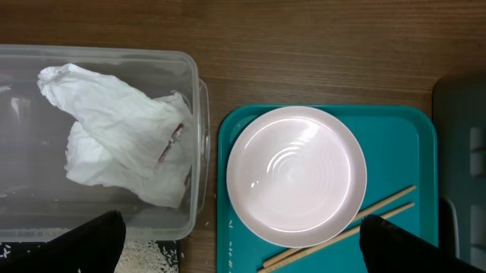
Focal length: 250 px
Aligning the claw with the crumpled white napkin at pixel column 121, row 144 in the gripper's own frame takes 14.5 cm left and 6.3 cm down.
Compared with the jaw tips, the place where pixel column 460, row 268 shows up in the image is lower.
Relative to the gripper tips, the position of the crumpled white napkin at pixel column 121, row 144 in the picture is higher.
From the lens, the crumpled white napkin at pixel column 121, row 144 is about 29.0 cm away.
